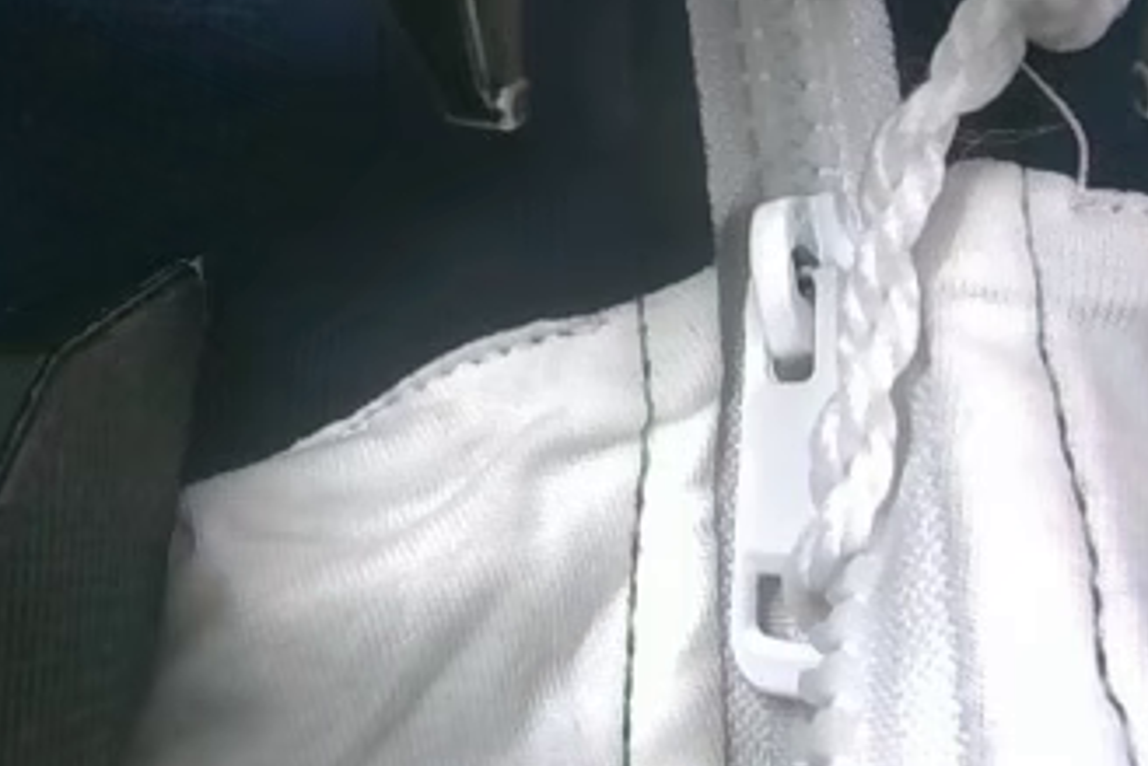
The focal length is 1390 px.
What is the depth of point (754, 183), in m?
0.105
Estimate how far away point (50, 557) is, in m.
0.071
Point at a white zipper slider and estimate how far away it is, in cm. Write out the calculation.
Pixel: (796, 232)
Edges: (766, 689), (800, 200)
Size in pixels = sqrt((800 - 766)^2 + (689 - 200)^2) = 490 px
Real size ≈ 3.4 cm
Distance from the camera = focal length * real size / size in pixels = 1390 * 3.4 / 490 = 9.6 cm
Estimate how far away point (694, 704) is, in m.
0.089
